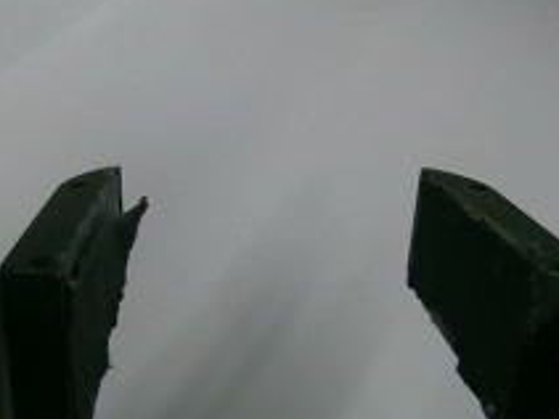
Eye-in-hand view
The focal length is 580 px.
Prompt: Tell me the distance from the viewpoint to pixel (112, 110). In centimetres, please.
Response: 20.0

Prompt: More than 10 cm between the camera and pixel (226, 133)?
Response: yes

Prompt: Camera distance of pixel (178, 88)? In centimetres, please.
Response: 20.9

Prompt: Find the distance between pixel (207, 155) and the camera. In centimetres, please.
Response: 19.7

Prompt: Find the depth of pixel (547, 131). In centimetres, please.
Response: 22.9

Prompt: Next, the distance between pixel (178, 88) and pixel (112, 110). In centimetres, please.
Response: 2.6

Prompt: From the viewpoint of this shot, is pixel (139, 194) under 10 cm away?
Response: no

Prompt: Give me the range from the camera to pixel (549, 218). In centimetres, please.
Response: 20.8

